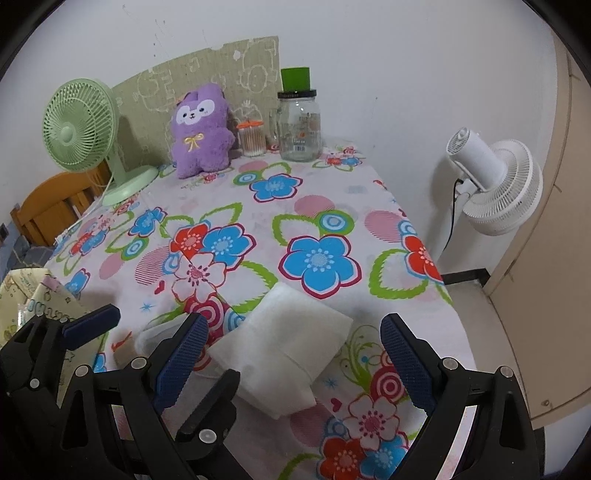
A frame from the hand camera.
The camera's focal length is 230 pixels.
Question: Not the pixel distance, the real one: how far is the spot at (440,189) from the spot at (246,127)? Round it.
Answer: about 63 centimeters

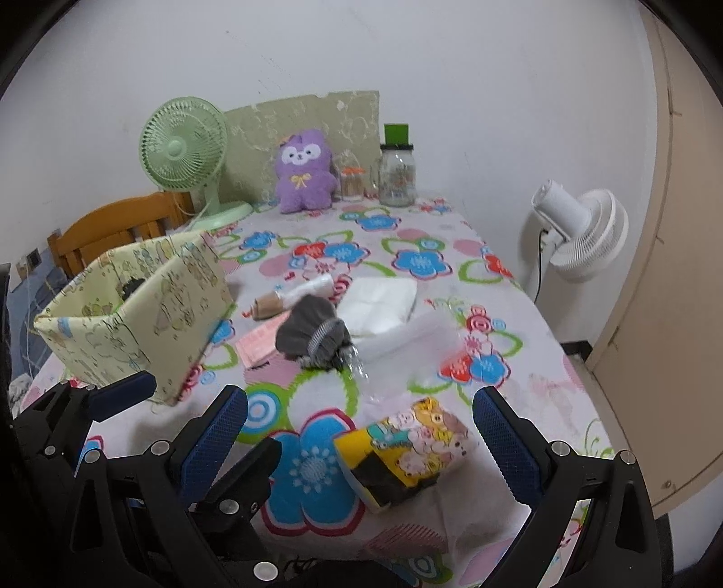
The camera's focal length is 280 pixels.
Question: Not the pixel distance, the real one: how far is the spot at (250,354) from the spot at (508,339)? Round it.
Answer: about 25 centimeters

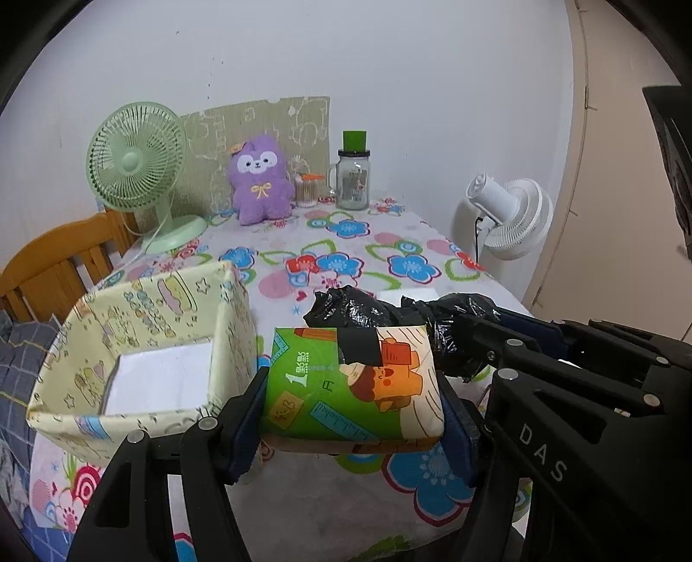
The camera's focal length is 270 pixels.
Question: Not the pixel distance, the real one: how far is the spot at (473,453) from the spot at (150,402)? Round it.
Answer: about 28 centimeters

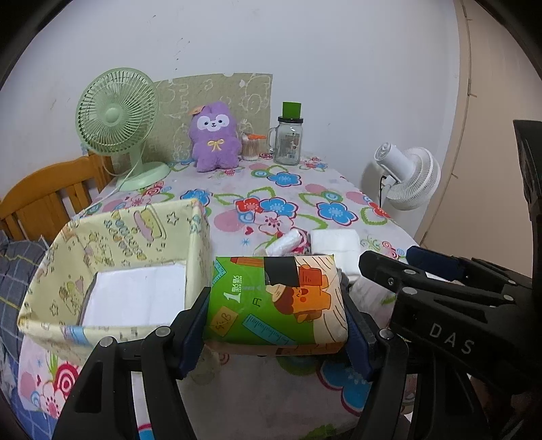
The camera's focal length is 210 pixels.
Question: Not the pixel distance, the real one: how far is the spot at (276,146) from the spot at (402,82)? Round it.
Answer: about 71 centimeters

